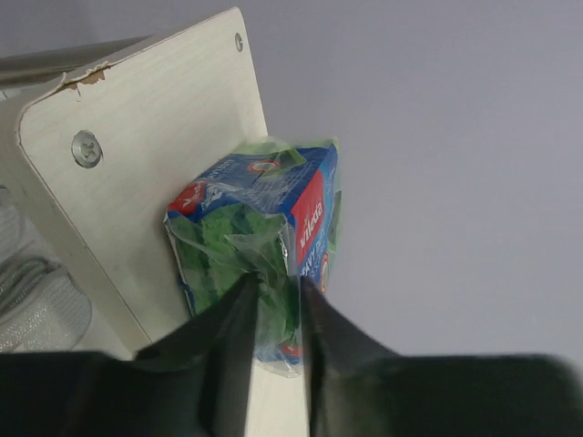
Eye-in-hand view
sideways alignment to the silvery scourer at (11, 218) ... 25.1 centimetres to the left
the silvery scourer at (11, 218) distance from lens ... 32.0 centimetres
